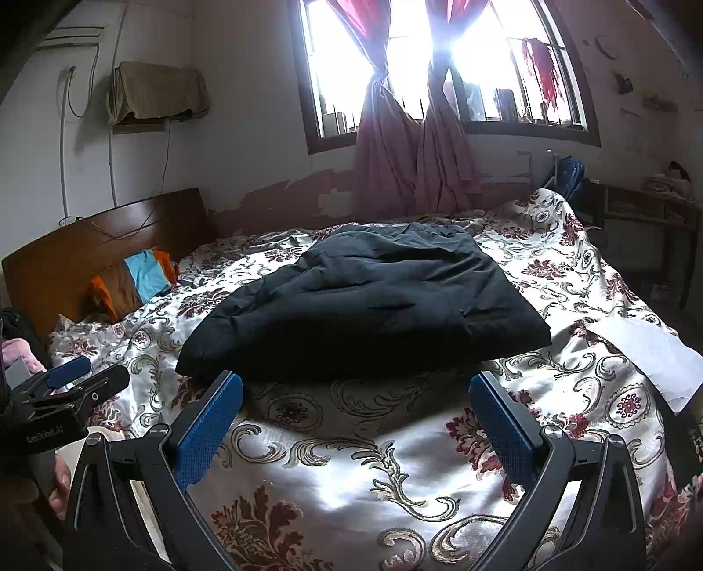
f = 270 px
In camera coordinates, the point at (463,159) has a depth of 114.8cm.
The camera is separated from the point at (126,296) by 86.7cm.
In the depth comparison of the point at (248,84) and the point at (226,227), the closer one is the point at (248,84).
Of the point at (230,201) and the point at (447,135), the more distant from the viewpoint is the point at (230,201).
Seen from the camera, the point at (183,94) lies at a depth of 116.0cm.
